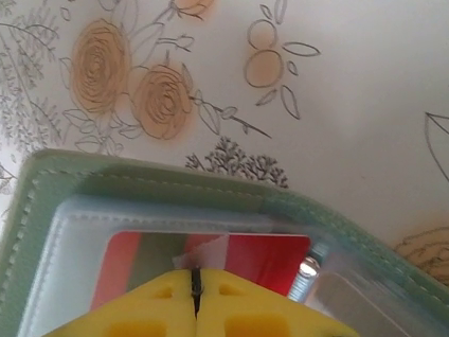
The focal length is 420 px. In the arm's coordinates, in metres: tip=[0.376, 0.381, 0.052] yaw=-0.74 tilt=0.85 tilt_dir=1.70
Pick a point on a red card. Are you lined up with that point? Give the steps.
Red card: pixel (255, 261)
Where the gripper would land if lowered vertically: (234, 276)
Error right in the picture ≈ 0.006 m
Error up in the picture ≈ 0.004 m
Picture right, in the arm's axes = (cos(yaw), sin(yaw)) = (cos(-0.74), sin(-0.74)) = (0.738, -0.674)
Picture up, in the arm's axes = (-sin(yaw), cos(yaw)) = (0.674, 0.738)
Move = error right × picture right + error up × picture up = 0.006 × (0.738, -0.674) + 0.004 × (0.674, 0.738) = (0.007, -0.001) m
Goal = tip + move = (0.376, 0.381) + (0.007, -0.001) = (0.383, 0.380) m
Distance to move = √(0.007² + (-0.001)²) = 0.007 m
Lined up (within 0.02 m)? 0.007 < 0.02, so yes
